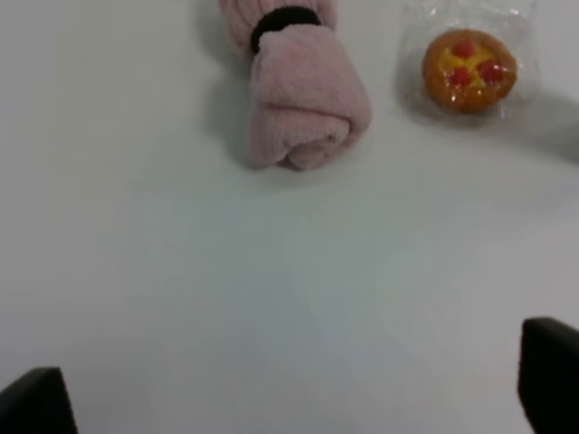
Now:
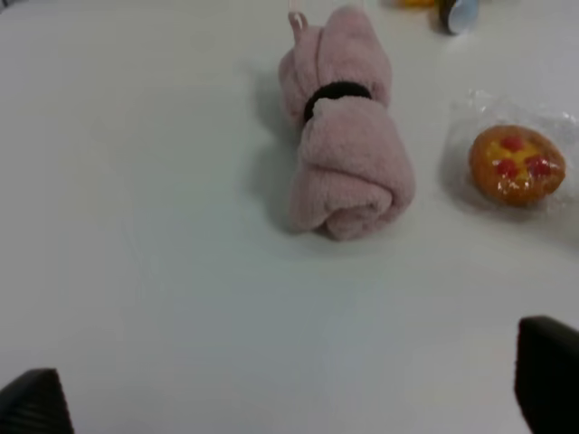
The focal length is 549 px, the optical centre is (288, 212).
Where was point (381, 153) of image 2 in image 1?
[333, 84]
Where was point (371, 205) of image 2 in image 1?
[329, 137]
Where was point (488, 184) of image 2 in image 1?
[443, 96]
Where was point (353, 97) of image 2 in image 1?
[298, 25]
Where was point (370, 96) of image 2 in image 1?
[316, 19]
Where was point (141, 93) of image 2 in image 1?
[76, 34]
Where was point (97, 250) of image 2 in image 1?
[64, 212]
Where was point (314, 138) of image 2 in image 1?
[264, 77]
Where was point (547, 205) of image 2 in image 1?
[501, 110]
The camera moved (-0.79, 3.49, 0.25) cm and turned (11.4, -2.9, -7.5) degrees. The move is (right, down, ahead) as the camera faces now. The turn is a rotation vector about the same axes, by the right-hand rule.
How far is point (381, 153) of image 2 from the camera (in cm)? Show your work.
In image 1: (333, 84)
Lens distortion: small
Without the rotation = (333, 84) rotated by (-11.4, 2.9, 7.5) degrees = (369, 203)
Disparity in y = 203 − 153 = 50 px
Pixels from centre = 203 − 212 = -9 px
Depth = (focal length × move down − pixels from centre × move ahead) / disparity = (549 × 3.49 − (-9) × 0.25) / 50 = (1916.01 − (-2.25)) / 50 = 1918.26 / 50 = 38.4 cm
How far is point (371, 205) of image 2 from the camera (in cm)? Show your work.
In image 1: (329, 137)
Lens distortion: small
Without the rotation = (329, 137) rotated by (-11.4, 2.9, 7.5) degrees = (359, 254)
Disparity in y = 254 − 205 = 49 px
Pixels from centre = 254 − 212 = 42 px
Depth = (focal length × move down − pixels from centre × move ahead) / disparity = (549 × 3.49 − 42 × 0.25) / 49 = (1916.01 − 10.5) / 49 = 1905.51 / 49 = 38.9 cm
